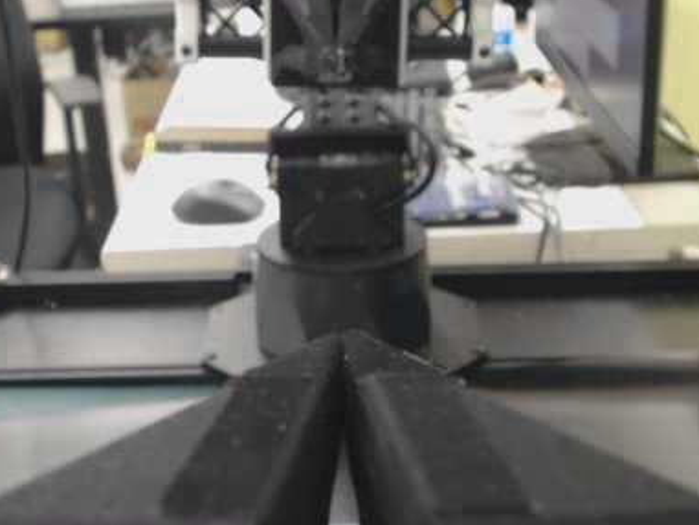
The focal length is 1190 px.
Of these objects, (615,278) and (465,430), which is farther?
(615,278)

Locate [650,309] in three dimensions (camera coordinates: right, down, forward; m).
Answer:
(0.218, 0.034, 0.869)

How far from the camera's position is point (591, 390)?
77.2cm

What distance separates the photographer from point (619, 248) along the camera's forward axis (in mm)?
1157

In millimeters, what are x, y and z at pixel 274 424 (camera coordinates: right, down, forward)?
(-7, 16, 118)

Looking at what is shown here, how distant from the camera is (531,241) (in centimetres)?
113.5

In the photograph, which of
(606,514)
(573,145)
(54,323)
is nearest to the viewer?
(606,514)

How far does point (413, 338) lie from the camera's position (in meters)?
0.778

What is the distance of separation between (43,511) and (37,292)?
2.827ft

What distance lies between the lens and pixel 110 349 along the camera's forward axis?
850 mm

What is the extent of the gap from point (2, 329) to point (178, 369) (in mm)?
161

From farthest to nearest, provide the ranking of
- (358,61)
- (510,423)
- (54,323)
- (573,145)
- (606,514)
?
1. (573,145)
2. (54,323)
3. (358,61)
4. (510,423)
5. (606,514)

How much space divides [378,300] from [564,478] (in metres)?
0.650

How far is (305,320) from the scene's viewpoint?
0.753 m

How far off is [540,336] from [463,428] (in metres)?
0.734

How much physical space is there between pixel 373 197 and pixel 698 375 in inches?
9.88

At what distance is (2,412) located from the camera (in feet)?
2.503

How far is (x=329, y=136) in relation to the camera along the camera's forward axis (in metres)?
0.713

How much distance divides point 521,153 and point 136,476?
125.8 centimetres

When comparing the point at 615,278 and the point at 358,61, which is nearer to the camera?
the point at 358,61

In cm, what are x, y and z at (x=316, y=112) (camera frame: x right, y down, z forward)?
(-2.0, -8.8, 70.9)

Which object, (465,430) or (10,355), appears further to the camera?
(10,355)

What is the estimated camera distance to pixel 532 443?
0.107 metres
